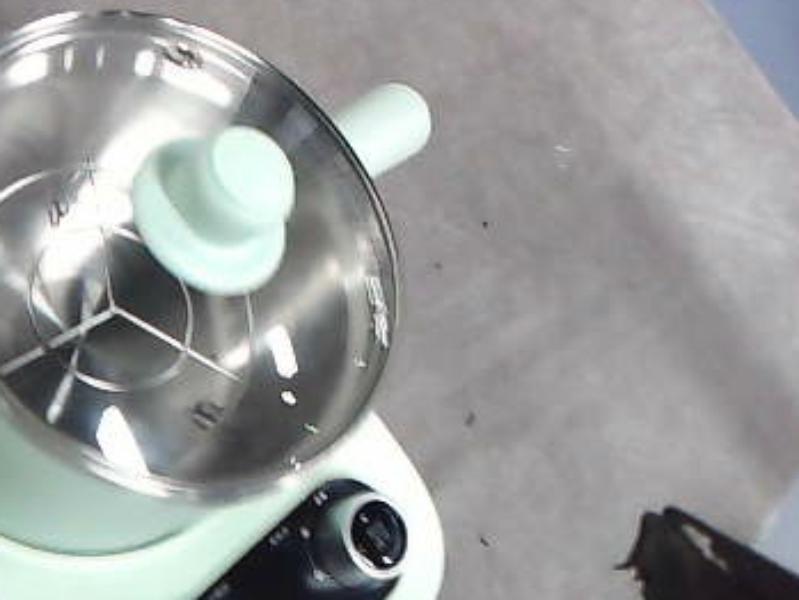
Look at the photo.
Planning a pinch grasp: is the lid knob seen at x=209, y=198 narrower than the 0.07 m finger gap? Yep
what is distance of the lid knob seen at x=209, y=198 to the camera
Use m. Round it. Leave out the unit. 0.28
